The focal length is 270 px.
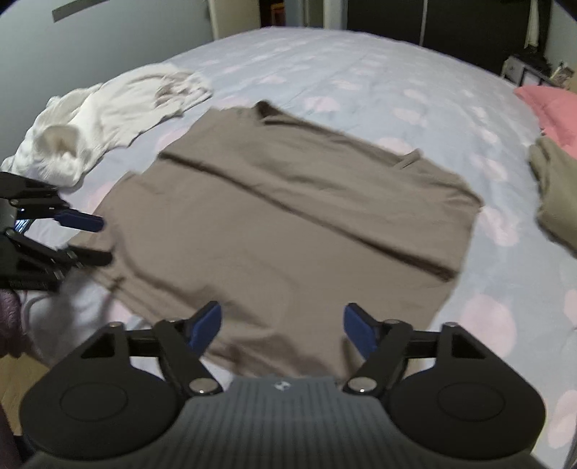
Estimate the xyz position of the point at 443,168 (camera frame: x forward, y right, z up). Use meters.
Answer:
(0.313, 0.215, 0.102)

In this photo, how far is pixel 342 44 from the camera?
2.822 ft

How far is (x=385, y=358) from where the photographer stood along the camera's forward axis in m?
0.069

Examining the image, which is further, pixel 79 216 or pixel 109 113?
pixel 109 113

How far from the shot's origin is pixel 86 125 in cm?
36.5

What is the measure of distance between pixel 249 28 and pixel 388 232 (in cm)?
270.1

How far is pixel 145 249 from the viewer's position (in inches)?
9.98

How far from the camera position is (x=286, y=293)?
22.4cm

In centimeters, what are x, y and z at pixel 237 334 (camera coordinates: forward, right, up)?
(20.2, -3.6, -7.1)

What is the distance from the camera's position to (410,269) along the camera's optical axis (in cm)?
22.9

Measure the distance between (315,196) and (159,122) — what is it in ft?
1.190

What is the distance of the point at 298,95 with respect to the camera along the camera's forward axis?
1.597 ft

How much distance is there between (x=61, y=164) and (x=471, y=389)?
0.538 metres

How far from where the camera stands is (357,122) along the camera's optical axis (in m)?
0.414

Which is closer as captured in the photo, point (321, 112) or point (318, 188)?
point (318, 188)

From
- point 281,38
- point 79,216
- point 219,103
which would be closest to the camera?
point 79,216

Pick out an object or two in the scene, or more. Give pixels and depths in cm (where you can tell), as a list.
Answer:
- bed (360,79): 56.0 cm
- brown T-shirt (295,224): 26.8 cm
- olive folded garment (555,191)

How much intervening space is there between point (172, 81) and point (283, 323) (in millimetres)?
551
